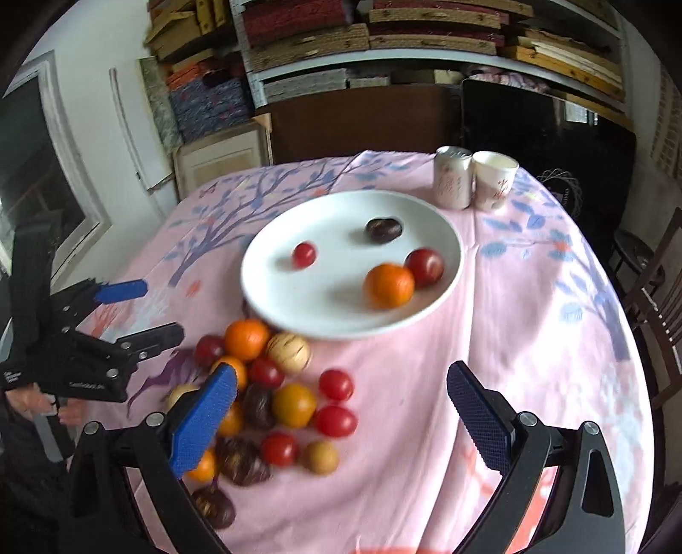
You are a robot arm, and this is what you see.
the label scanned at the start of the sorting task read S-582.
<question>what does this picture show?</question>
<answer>it shows a table with a pink patterned cloth, a white plate with a few fruits on it, and a pile of mixed fruits and nuts beside the plate.</answer>
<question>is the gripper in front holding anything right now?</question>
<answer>no, its jaws are open and nothing is held between them.</answer>
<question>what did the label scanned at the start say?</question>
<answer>the label read S-582.</answer>
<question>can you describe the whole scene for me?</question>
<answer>a gripper with blue pads reaches over a table covered in a pink cloth with blue branches and leaves, where fruits and nuts are piled next to a white plate. a can and a paper cup stand behind the plate, and another gripper is held by a hand on the left. in the background there are shelves stacked with boxes or folded things, a dark screen and a chair.</answer>
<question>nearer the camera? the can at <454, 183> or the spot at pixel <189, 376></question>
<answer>spot at pixel <189, 376></answer>
